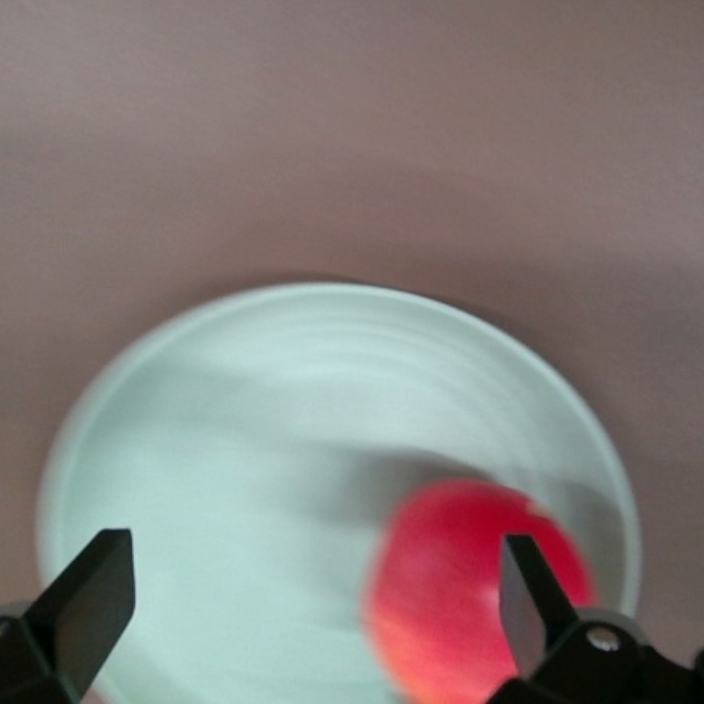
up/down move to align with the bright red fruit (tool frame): down 3.7 centimetres
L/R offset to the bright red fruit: right 3.4 centimetres
